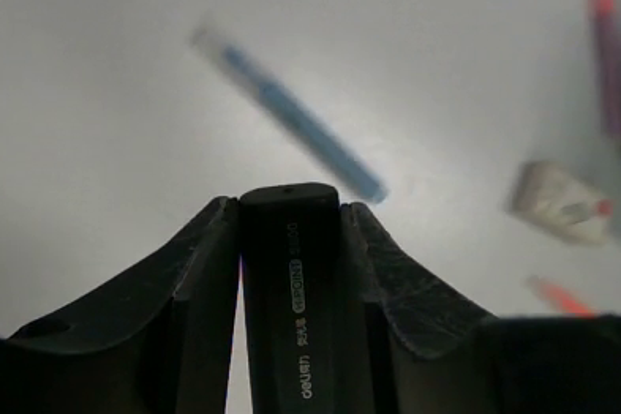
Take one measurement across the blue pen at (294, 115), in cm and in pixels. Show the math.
Actual size ≈ 12.1 cm
Endpoints: (200, 30), (384, 197)
Size in pixels = √((384 − 200)² + (197 − 30)²) = 248 px
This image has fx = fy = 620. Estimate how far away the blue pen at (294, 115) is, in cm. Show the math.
Depth = focal length × actual size / size in pixels = 620 × 12.1 / 248 = 30.2 cm
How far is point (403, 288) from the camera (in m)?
0.090
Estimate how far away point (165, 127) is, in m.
0.276
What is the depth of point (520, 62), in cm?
35.1
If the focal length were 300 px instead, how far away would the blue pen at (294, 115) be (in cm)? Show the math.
Depth = focal length × actual size / size in pixels = 300 × 12.1 / 248 = 14.6 cm
